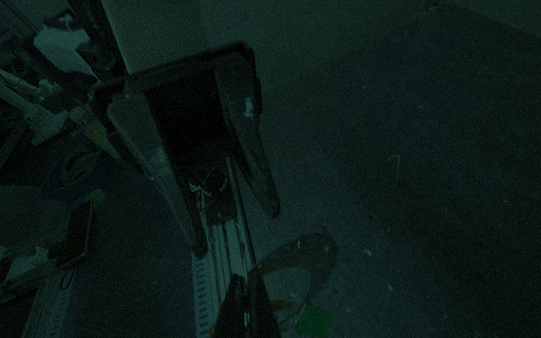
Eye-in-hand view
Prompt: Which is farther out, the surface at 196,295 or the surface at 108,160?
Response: The surface at 108,160 lies farther out.

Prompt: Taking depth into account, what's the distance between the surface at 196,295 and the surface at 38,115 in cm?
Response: Just about 114.6 centimetres.

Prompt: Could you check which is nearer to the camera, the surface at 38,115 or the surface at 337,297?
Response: The nearer one is the surface at 337,297.

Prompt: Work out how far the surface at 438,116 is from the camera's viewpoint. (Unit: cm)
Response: Estimated at 48.8 centimetres.

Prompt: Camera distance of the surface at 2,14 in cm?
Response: It's about 39.9 centimetres away.

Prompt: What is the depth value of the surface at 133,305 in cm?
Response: I'd say 44.8 centimetres.

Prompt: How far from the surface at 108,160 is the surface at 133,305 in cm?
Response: Approximately 43.7 centimetres.

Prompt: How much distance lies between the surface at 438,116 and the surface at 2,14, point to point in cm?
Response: ~93.2 centimetres

